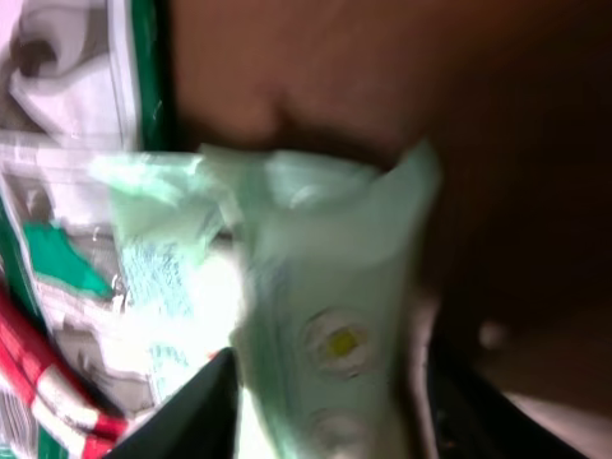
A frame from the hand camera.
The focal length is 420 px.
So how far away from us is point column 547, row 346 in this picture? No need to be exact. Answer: 8 centimeters
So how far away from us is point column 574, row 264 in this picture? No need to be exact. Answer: 8 centimeters
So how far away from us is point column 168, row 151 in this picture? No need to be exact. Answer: 11 centimeters
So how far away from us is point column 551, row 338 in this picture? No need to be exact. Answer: 8 centimeters
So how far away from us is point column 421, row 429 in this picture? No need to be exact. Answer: 10 centimeters
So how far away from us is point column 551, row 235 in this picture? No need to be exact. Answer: 8 centimeters
